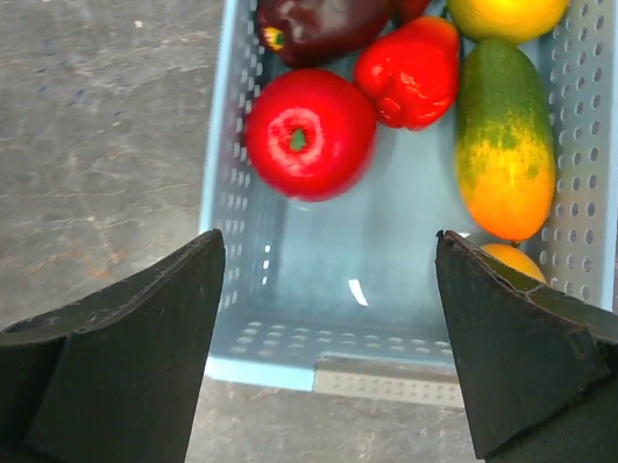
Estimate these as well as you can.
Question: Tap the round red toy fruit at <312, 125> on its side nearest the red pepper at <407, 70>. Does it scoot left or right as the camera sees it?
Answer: left

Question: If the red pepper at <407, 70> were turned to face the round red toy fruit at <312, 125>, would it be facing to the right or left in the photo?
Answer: left

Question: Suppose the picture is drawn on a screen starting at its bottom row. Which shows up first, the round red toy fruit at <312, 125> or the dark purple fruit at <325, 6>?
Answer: the round red toy fruit

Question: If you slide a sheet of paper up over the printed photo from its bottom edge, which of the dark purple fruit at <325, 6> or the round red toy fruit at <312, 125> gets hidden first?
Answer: the round red toy fruit

